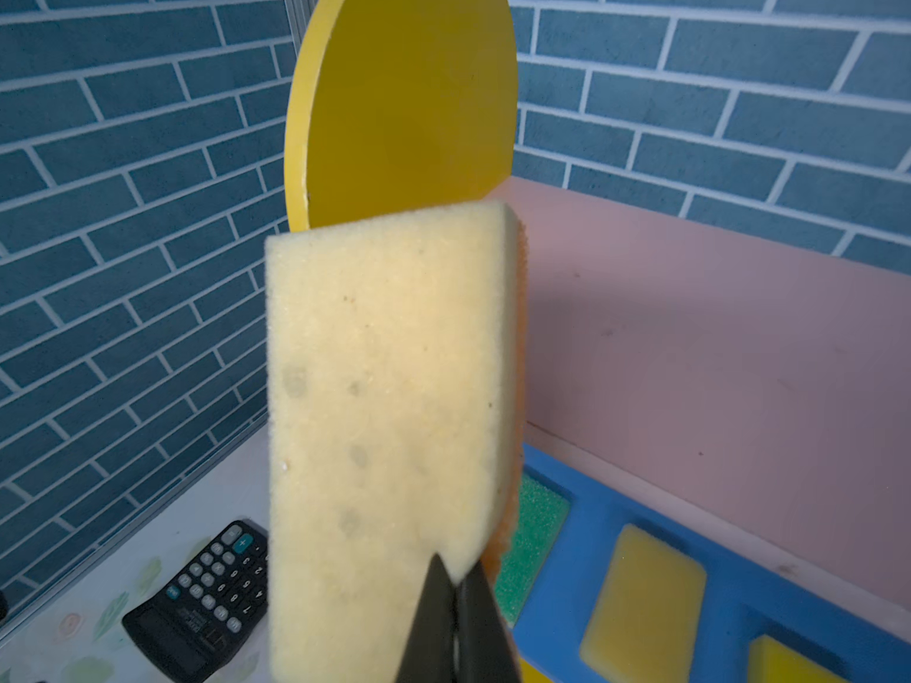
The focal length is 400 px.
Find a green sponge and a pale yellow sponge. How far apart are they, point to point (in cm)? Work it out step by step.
Green sponge: at (544, 507), depth ≈ 38.1 cm
Pale yellow sponge: at (395, 296), depth ≈ 9.1 cm
Gap across the image ≈ 18.6 cm
Depth gap = 38.1 − 9.1 = 29.0 cm
Total distance = √(gap across the image² + depth gap²) = √(18.6² + 29.0²) = 34.5 cm
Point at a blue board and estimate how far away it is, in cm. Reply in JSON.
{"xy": [752, 603], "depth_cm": 34.5}
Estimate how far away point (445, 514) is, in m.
0.085
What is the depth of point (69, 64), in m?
0.366
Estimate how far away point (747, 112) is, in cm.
33.1
